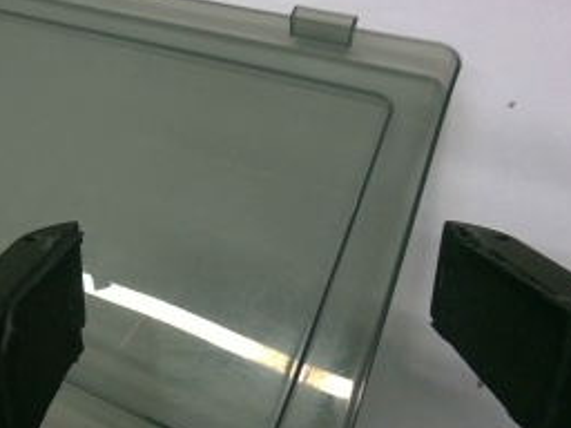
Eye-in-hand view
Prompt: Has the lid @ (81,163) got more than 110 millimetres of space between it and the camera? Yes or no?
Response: Yes

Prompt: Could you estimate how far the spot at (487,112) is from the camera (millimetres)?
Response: About 149 millimetres from the camera.

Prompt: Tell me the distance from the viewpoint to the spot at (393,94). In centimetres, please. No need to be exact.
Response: About 15 centimetres.

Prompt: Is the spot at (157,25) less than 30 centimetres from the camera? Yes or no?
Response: Yes

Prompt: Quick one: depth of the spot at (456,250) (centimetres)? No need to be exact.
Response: 10 centimetres or so.

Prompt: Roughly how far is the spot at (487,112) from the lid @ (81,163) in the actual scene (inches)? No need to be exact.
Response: Somewhere around 5 inches.

